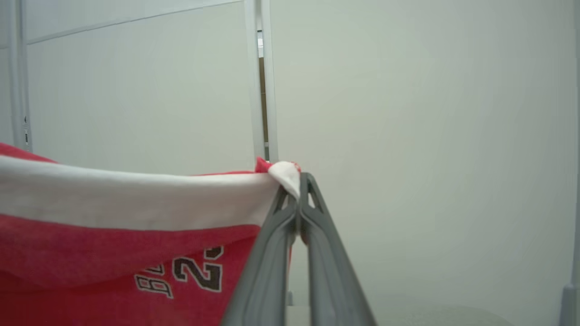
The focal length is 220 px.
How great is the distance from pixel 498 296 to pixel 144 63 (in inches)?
56.37

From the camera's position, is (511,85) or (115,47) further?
(115,47)

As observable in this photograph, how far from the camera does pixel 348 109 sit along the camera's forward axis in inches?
29.04

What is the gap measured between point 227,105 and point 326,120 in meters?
0.34

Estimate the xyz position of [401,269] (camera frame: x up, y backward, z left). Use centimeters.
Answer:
(-35.8, -73.7, -36.9)

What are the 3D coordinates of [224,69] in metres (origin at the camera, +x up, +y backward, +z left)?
(0.312, -0.757, 0.225)

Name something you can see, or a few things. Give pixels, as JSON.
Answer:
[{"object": "white band", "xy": [136, 196]}]

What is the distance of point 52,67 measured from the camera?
0.81 m

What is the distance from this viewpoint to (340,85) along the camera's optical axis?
2.417 ft

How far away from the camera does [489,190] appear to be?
69.5 centimetres

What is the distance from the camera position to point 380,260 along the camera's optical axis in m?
0.74

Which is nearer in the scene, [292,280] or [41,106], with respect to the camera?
[292,280]

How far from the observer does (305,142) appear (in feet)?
2.49

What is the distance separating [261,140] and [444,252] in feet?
2.32

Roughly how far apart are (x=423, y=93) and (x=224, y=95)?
648 millimetres

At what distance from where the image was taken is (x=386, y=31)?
2.332 feet

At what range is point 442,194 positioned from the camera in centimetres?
71.5
